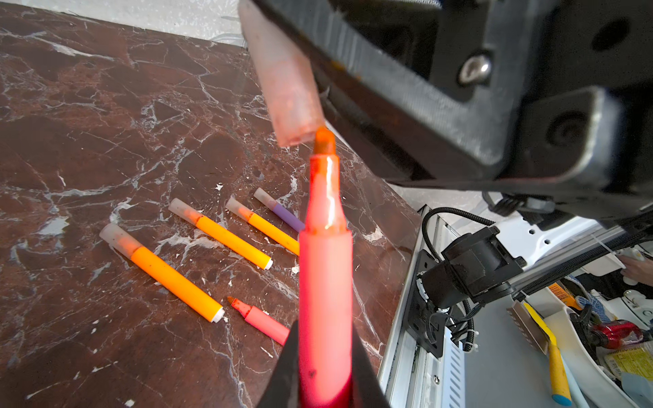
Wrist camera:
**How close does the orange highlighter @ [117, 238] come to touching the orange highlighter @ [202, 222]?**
2.0 inches

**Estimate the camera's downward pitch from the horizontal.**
36 degrees

